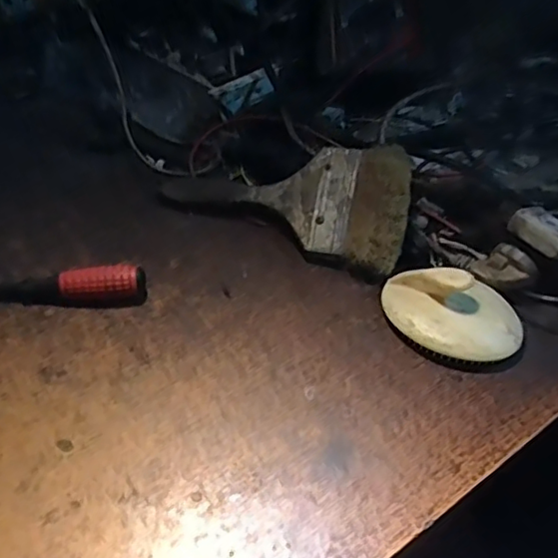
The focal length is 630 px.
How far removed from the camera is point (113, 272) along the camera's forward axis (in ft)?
1.42

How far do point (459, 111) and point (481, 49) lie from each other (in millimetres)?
184

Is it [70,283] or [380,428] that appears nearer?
[380,428]

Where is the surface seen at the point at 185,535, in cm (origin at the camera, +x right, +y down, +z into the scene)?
(-4.8, 13.1, 32.5)

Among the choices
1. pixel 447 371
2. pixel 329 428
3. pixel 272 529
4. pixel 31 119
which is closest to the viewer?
pixel 272 529

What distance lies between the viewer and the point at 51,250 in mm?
477

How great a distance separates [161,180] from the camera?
53.7 centimetres

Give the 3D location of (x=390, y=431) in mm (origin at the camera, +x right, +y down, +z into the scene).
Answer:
(66, 91, 379)

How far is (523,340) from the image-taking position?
427 millimetres

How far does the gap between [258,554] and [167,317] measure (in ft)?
0.56

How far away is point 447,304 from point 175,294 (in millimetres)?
191

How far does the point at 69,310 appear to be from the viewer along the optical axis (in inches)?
17.01

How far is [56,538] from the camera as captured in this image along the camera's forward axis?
320mm

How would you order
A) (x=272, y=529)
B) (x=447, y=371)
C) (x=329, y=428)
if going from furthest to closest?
(x=447, y=371) > (x=329, y=428) > (x=272, y=529)

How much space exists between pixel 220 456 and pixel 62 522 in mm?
89

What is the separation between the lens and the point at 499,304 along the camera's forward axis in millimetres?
440

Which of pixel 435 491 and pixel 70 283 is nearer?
pixel 435 491

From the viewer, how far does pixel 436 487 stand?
0.35 m

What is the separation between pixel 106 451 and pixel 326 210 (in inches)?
9.44

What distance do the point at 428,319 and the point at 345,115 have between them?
276mm

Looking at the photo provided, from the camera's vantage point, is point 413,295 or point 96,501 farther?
point 413,295

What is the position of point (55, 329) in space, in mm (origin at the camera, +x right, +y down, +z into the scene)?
(-151, 34, 420)

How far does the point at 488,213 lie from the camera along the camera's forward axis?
492 mm
